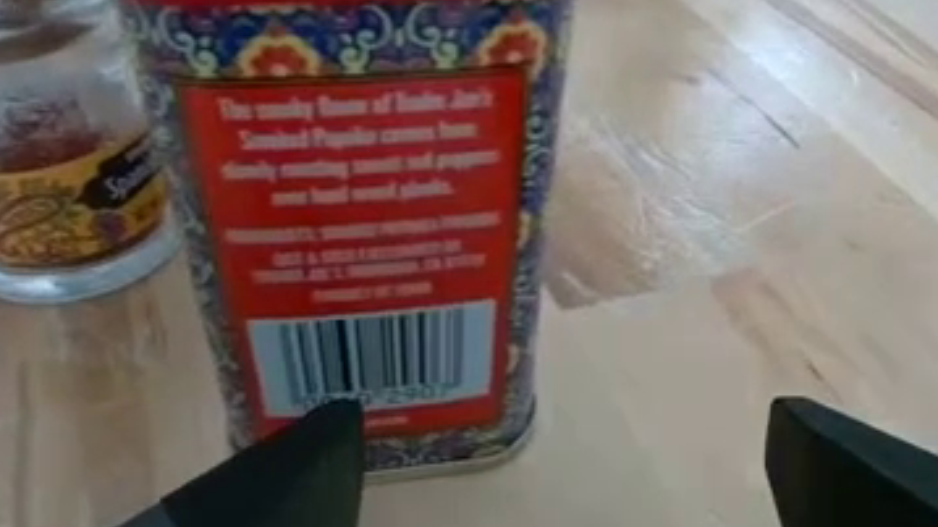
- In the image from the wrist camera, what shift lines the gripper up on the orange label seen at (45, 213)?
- Just 85 mm left and 21 mm up.
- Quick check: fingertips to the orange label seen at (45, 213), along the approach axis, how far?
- Around 37 mm forward.
